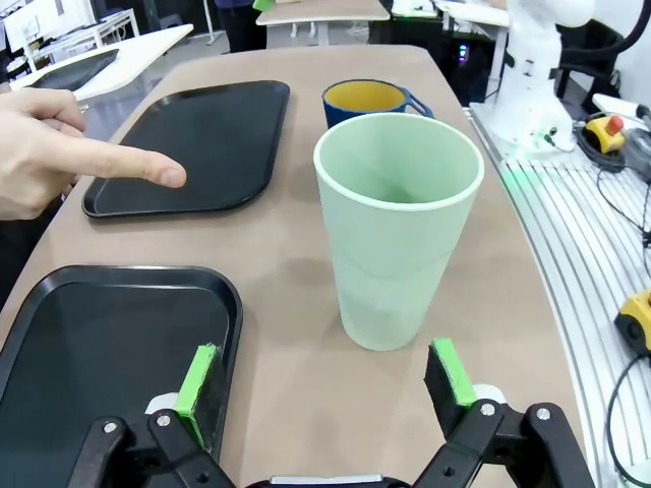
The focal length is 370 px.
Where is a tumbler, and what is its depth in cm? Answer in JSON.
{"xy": [397, 229], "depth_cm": 16.1}
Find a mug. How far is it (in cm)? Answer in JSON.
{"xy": [369, 99], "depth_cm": 35.1}
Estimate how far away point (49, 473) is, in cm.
20.1
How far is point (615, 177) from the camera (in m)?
0.647
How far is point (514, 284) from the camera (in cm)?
31.2
